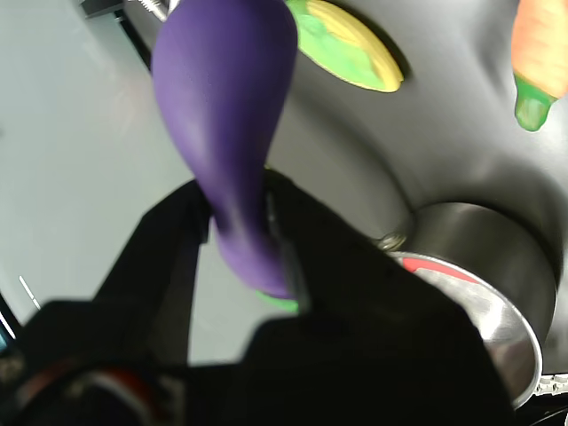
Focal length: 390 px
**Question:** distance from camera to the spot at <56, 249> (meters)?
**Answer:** 0.55 m.

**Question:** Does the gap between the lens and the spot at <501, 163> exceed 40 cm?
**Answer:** No.

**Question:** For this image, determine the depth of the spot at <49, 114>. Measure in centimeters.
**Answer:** 55 cm.

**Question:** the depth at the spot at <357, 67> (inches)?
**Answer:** 11 in.

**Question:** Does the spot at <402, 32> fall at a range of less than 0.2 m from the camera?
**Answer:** No.

